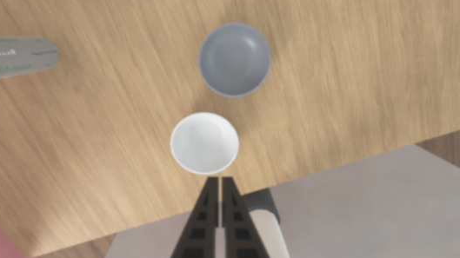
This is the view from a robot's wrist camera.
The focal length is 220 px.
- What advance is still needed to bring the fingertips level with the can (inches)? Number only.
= 8.6
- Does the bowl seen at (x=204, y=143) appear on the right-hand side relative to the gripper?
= no
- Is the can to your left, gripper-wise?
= yes
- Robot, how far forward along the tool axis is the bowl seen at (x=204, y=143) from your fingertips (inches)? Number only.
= 12.2
